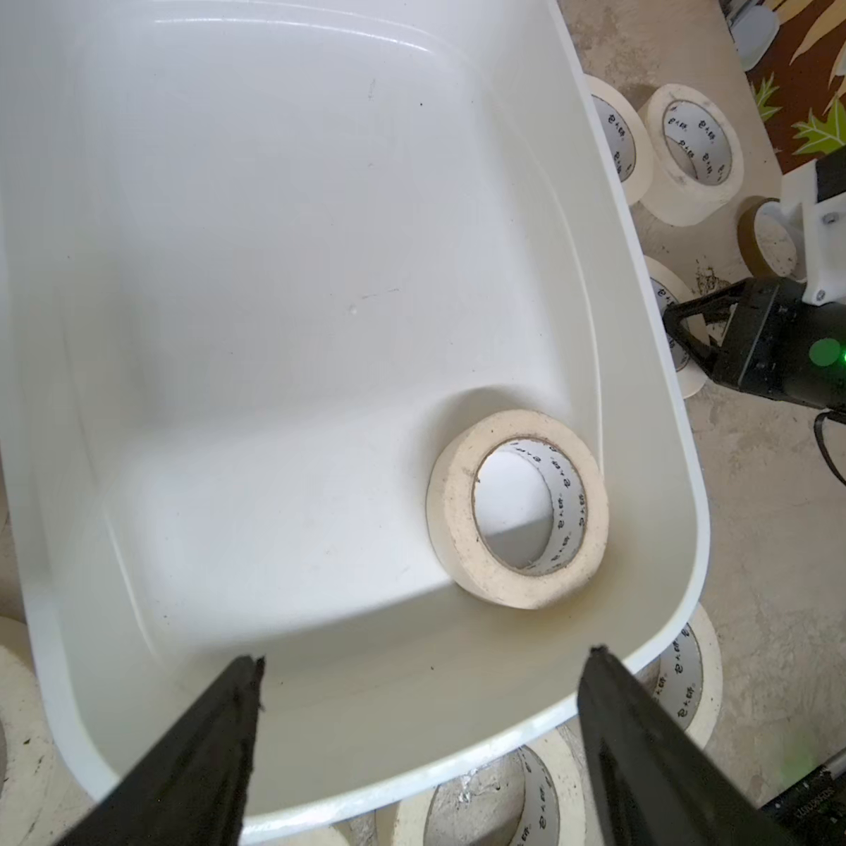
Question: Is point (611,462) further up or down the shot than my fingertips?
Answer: up

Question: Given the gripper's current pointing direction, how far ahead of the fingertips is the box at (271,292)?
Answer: 9.8 in

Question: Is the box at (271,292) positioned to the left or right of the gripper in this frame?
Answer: left

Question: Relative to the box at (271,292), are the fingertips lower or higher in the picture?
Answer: lower

